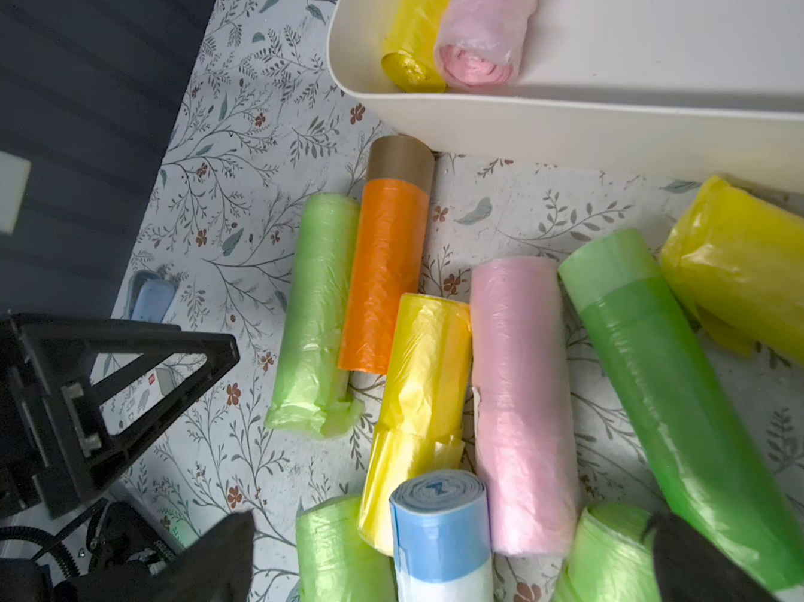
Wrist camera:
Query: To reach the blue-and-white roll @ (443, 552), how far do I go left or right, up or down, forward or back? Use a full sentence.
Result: The fingertips will meet the blue-and-white roll @ (443, 552) after a gripper-frame move of 0.6 centimetres to the left, 7.8 centimetres down and 5.0 centimetres forward.
